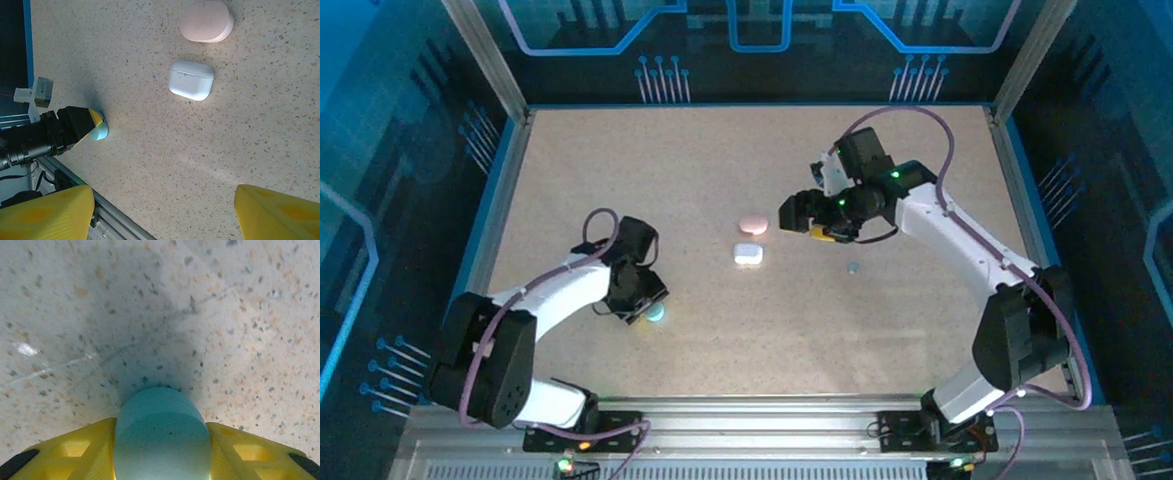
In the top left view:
Need to align with the pink case at pixel x=206, y=21: what's my horizontal and vertical correction? 47 millimeters to the right; 77 millimeters up
gripper pushed 200 millimeters where it points... still short of the pink case at pixel x=206, y=21? No
